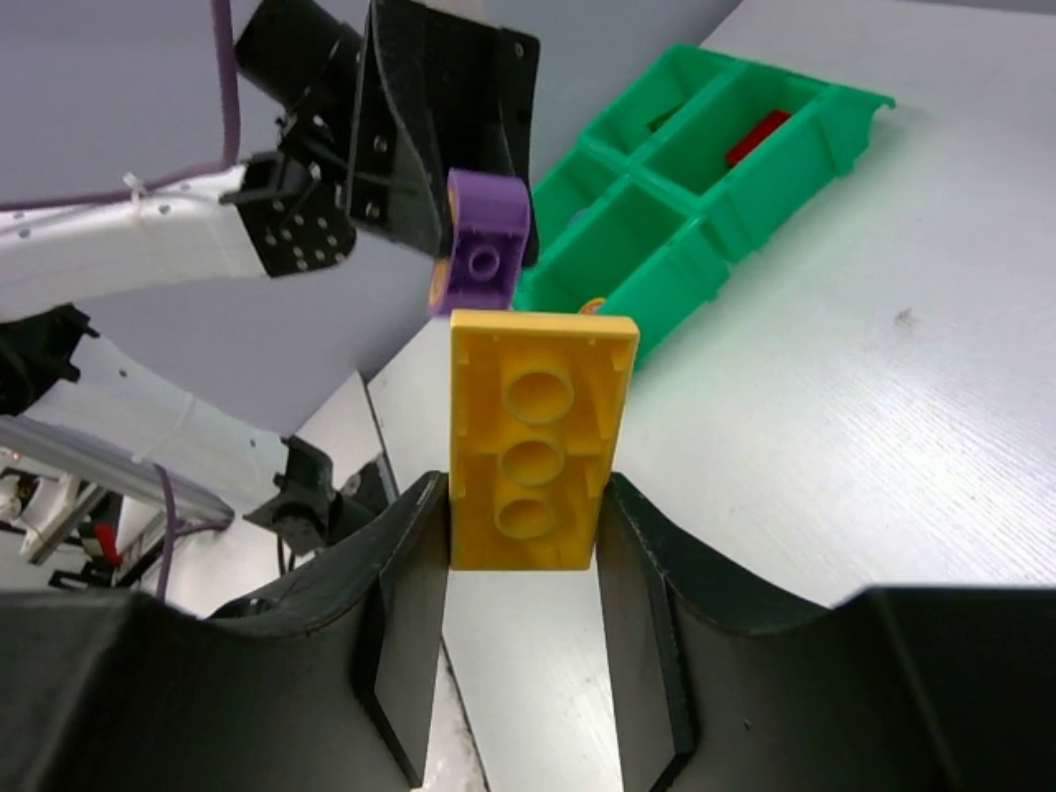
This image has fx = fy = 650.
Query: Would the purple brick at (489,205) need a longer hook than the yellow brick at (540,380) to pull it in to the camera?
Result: yes
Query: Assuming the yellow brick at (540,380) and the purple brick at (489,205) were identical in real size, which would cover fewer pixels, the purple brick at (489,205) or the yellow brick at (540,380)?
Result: the purple brick
